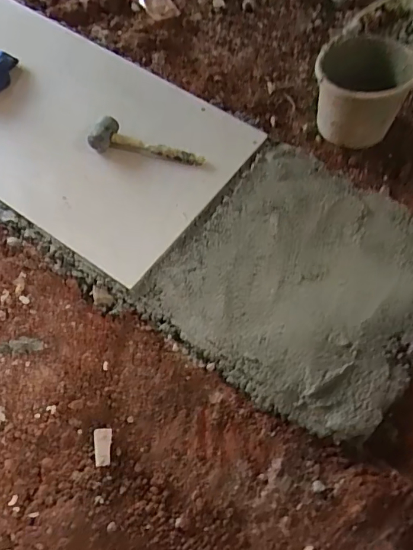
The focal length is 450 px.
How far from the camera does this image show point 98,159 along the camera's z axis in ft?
3.690

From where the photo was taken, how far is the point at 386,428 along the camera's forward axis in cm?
89.7

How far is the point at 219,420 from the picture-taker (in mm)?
901

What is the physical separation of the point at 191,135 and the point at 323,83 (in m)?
0.349

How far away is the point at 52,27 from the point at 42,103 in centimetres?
33.9

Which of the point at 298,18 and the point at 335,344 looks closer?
the point at 335,344

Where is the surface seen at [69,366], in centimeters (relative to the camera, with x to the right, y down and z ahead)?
(-28.8, 19.3, 92.6)

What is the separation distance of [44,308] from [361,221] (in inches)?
30.28

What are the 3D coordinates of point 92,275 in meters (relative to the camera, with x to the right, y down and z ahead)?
(-0.264, 0.000, 1.028)

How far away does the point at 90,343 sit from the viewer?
0.969 meters

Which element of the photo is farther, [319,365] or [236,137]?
[236,137]

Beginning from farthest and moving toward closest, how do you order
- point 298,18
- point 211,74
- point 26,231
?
point 298,18
point 211,74
point 26,231

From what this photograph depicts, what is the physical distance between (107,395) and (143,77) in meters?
0.873

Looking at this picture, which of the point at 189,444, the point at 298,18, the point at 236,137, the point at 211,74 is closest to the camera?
the point at 189,444

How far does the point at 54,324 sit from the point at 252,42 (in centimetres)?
99.2

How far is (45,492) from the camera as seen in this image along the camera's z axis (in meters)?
0.782

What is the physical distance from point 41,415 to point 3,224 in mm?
483

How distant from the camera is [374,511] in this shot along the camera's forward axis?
2.698ft

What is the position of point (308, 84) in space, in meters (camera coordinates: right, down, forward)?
(0.288, -0.539, 1.315)

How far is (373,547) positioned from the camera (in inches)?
31.30

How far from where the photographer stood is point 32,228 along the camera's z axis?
1064 mm

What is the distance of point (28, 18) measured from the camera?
56.49 inches

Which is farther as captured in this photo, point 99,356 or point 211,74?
point 211,74
